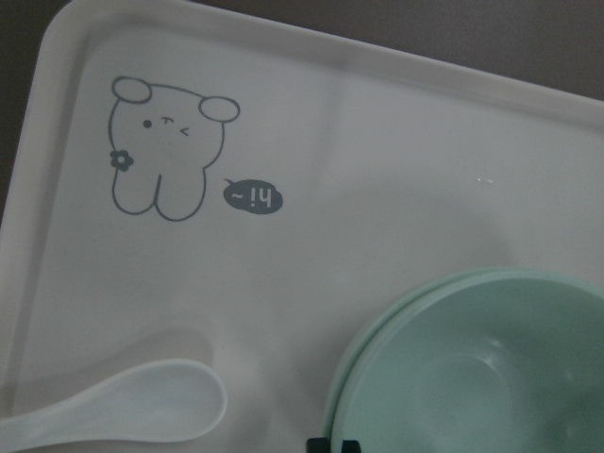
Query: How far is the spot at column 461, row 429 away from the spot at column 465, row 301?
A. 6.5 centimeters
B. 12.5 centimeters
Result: A.
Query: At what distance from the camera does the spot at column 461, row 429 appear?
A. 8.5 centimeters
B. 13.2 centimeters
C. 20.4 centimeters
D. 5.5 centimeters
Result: C.
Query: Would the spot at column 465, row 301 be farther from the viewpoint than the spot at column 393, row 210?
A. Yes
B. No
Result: B.
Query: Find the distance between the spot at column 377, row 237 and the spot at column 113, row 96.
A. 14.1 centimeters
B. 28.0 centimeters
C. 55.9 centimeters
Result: A.
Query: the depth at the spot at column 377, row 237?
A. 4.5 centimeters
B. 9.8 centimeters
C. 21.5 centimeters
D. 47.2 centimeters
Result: C.
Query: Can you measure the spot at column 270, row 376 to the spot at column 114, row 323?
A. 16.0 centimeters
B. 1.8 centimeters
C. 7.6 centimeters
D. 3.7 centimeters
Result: C.
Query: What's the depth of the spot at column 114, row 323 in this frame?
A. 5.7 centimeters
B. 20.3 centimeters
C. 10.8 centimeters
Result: B.
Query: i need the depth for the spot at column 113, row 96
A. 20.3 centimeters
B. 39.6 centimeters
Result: A.
